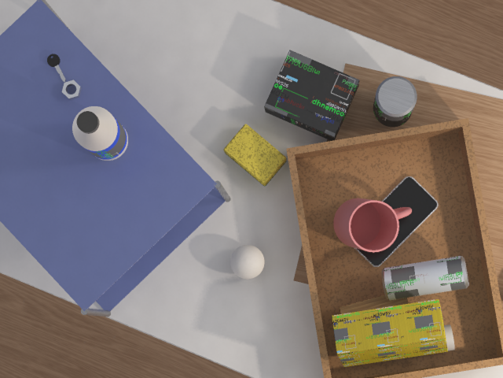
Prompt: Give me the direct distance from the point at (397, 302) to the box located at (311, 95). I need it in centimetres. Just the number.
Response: 37

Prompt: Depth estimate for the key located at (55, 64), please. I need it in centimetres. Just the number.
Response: 220

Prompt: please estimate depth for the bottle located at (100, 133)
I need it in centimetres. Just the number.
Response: 202

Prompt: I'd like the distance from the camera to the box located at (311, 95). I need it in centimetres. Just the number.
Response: 236

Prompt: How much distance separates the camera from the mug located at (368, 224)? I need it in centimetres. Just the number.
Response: 237

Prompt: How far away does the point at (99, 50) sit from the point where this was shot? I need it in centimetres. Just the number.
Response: 244

